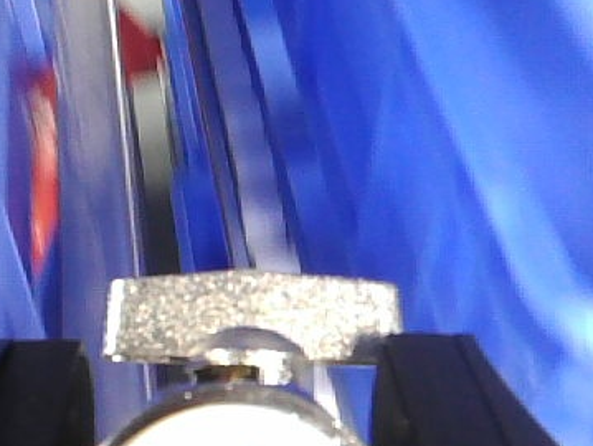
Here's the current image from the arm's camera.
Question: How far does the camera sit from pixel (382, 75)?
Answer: 34 centimeters.

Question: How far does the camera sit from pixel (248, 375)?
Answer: 12 centimeters.

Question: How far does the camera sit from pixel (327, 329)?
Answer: 13 centimeters.

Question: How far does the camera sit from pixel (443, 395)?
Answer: 10 centimeters.

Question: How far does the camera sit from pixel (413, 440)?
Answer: 9 centimeters.

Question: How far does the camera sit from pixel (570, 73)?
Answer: 54 centimeters.

